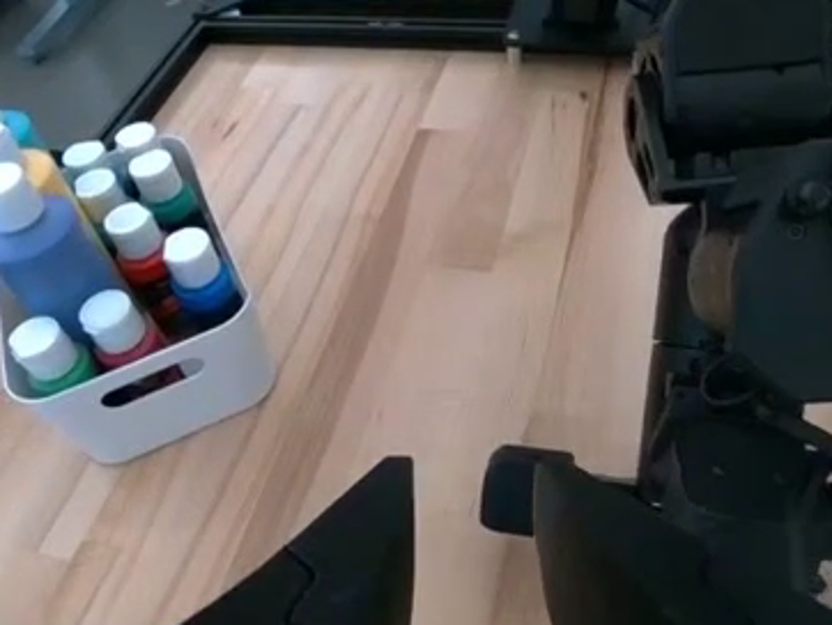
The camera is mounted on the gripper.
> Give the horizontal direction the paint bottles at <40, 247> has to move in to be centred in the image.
Right.
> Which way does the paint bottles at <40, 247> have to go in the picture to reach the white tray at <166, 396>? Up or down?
Down.
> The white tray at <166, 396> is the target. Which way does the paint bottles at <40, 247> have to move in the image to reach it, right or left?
Right.
